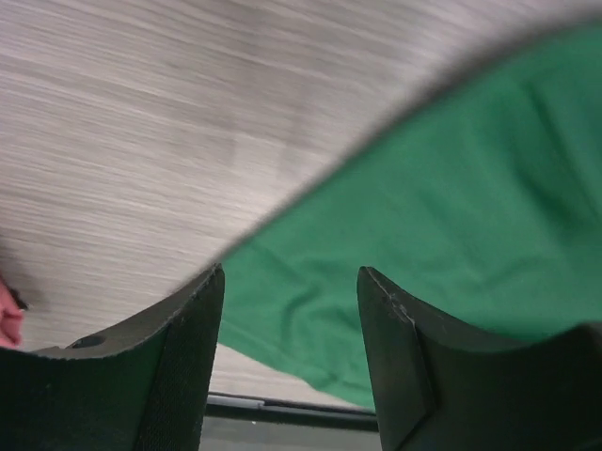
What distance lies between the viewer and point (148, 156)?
181 millimetres

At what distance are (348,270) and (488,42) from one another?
0.457 feet

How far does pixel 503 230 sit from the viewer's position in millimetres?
217

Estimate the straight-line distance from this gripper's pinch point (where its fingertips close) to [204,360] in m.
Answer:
0.05

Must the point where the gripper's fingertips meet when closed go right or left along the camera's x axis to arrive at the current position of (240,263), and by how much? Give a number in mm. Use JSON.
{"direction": "left", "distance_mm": 34}

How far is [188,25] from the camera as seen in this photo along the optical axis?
0.15 metres

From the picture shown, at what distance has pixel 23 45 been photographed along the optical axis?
15.0cm

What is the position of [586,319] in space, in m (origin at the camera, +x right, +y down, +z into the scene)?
(0.212, 0.069, 0.272)

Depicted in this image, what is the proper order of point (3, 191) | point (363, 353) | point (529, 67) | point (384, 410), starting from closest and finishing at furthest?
point (384, 410) → point (529, 67) → point (3, 191) → point (363, 353)

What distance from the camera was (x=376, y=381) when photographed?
0.390 feet

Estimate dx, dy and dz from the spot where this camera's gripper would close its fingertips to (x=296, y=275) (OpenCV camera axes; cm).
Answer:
(0.0, 1.2, 8.3)

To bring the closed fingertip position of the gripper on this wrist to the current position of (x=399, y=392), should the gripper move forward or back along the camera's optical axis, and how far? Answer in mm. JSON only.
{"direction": "back", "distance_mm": 54}

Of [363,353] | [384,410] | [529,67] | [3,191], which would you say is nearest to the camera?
[384,410]

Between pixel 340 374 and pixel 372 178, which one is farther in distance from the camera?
pixel 340 374

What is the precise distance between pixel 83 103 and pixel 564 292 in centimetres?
31.2

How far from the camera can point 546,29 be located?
0.513ft

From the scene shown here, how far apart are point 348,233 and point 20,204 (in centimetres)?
17.8

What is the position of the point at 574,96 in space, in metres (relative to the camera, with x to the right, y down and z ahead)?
(0.128, -0.062, 0.171)

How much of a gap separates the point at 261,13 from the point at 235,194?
0.284 feet

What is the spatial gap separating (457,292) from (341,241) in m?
0.09

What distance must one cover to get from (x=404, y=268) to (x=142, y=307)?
17.2 centimetres

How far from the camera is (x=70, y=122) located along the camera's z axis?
169mm

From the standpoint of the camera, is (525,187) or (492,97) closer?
(492,97)

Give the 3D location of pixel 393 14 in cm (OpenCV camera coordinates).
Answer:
(3.8, -8.8, 15.0)

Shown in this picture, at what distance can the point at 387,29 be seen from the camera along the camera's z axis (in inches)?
6.04

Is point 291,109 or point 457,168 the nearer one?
point 291,109

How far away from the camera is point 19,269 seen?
8.56 inches
